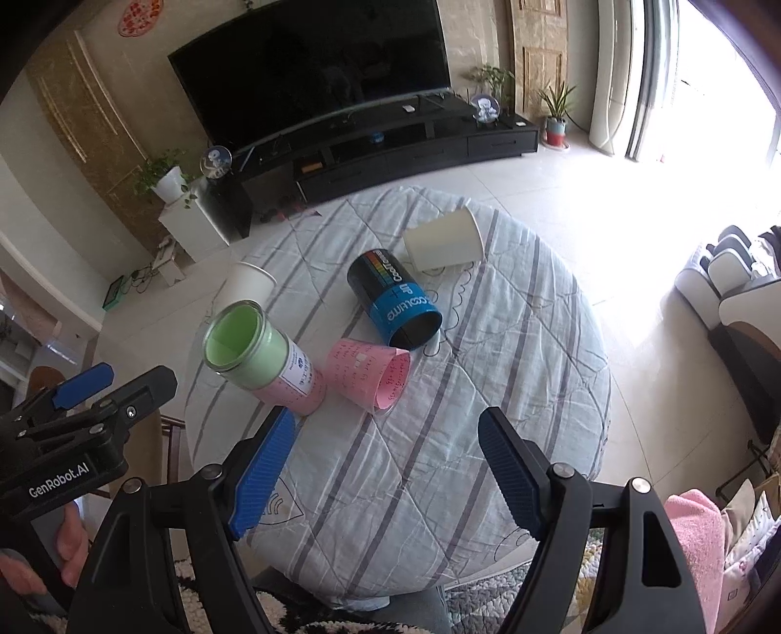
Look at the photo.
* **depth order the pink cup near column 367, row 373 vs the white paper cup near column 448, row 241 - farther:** white paper cup
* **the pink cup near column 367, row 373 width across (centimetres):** 5.9
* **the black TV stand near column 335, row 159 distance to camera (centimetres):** 148.0
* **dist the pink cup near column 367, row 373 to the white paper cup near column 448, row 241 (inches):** 7.1
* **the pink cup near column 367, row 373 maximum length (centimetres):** 8.3
